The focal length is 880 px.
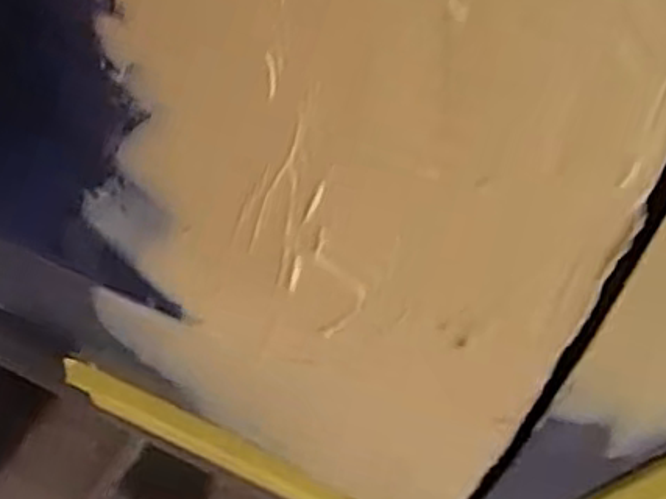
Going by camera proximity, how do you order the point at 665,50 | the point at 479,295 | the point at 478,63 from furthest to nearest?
the point at 479,295 → the point at 478,63 → the point at 665,50

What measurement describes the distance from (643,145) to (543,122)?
0.028 metres

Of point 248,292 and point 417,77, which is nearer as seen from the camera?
point 417,77

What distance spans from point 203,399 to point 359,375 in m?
0.139

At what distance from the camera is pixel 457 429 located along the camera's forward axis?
1.301 ft

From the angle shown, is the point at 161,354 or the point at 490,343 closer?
the point at 490,343

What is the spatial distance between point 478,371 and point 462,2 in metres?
0.164

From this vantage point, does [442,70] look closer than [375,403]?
Yes

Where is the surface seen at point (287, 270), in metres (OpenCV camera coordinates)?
(-0.019, 0.008, 0.364)

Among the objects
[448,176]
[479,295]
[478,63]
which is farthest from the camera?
[479,295]

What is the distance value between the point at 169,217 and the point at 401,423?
0.141 metres

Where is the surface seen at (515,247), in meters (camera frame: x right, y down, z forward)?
(0.061, -0.002, 0.305)

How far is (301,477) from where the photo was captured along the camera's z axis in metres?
0.526

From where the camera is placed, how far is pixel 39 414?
954 mm

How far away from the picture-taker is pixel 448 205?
11.94 inches

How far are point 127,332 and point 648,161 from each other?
28.8 centimetres

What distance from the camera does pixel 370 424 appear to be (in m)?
0.430

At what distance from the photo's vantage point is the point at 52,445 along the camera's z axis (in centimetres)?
93.7

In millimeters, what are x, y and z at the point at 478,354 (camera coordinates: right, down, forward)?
(55, 39, 353)

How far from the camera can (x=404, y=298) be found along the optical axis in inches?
13.74

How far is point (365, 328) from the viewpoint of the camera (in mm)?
372

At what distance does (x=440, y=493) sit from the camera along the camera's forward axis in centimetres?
45.5
